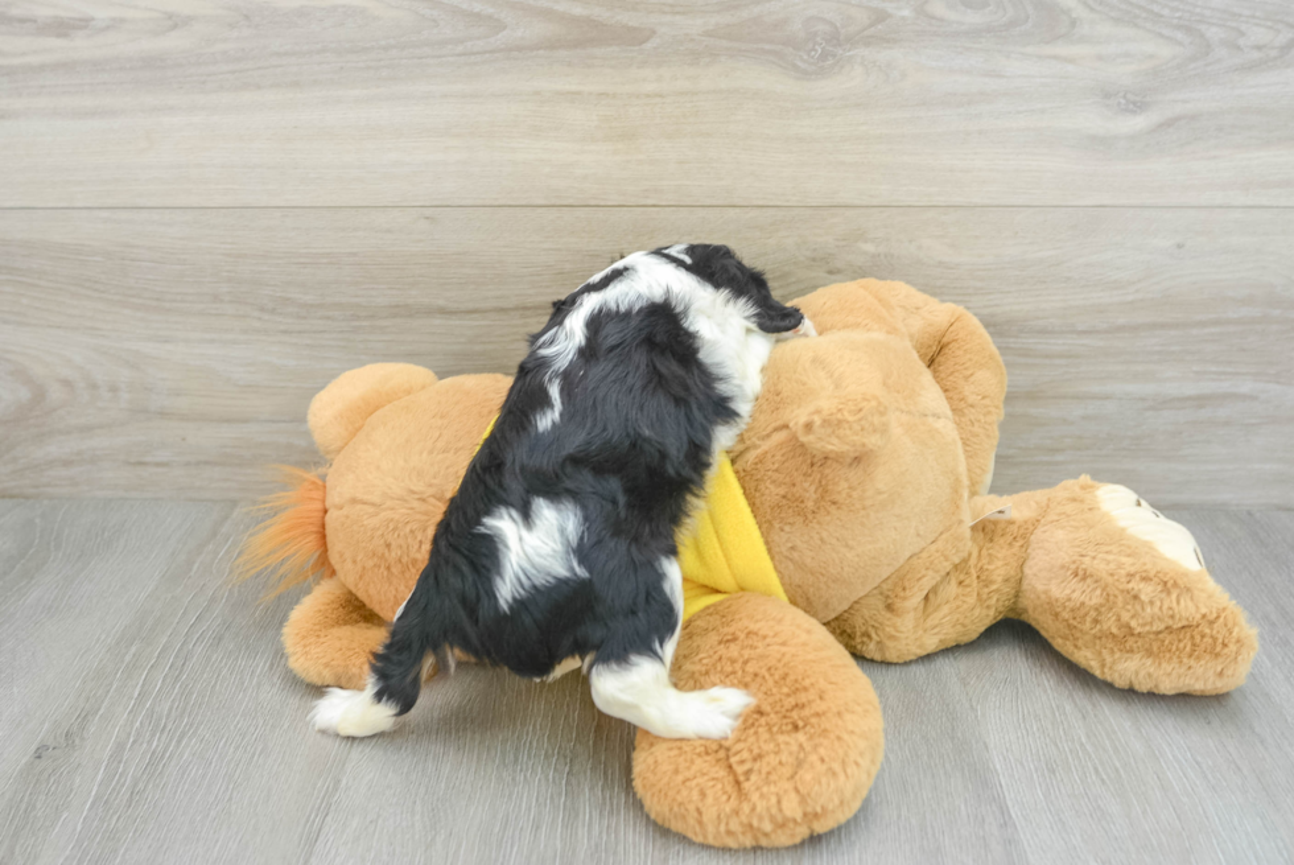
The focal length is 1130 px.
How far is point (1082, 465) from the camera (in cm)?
98.7
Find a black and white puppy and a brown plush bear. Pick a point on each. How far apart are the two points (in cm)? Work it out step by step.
Black and white puppy: at (593, 498), depth ≈ 67.1 cm
Brown plush bear: at (829, 550), depth ≈ 73.5 cm
Gap in the image plane ≈ 15.5 cm
Depth gap = 73.5 − 67.1 = 6.4 cm
Straight-line distance = √(gap in the image plane² + depth gap²) = √(15.5² + 6.4²) = 16.8 cm
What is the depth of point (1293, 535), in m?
0.965
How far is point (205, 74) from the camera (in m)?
0.877
